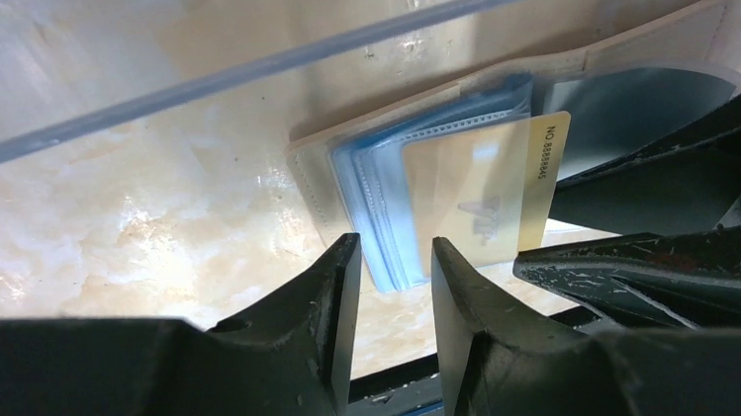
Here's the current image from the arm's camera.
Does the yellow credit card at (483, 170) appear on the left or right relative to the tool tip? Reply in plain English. The yellow credit card at (483, 170) is positioned to the gripper's right.
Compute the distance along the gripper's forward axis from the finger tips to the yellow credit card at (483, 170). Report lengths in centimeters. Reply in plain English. Along the tool axis, the yellow credit card at (483, 170) sits beyond the tool tip by 1.9 cm.
